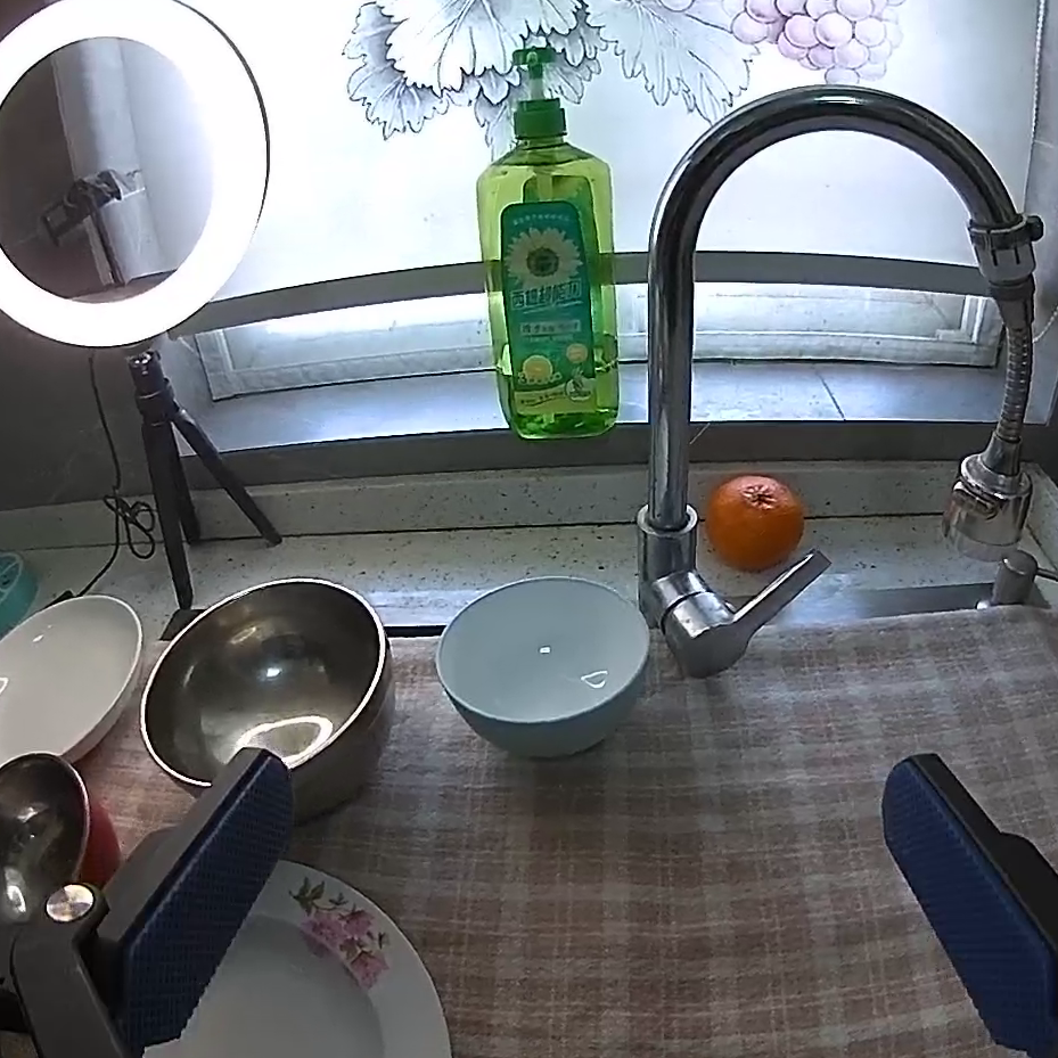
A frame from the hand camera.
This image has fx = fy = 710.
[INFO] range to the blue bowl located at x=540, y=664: 38.9 centimetres
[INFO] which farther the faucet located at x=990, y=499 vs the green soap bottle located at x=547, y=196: the green soap bottle
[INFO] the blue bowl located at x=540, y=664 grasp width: 10.8 centimetres
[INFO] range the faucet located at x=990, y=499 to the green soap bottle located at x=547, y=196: 32.4 centimetres
